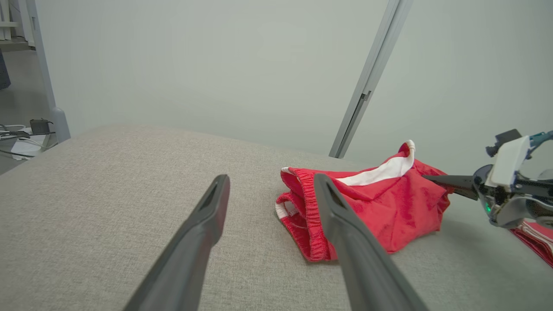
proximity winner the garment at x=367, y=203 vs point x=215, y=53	the garment at x=367, y=203
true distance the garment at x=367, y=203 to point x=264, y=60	52.2 cm
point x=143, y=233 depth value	21.5 cm
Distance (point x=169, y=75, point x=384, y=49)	67.5 cm
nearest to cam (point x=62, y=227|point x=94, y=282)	point x=94, y=282
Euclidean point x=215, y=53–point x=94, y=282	60.8 cm
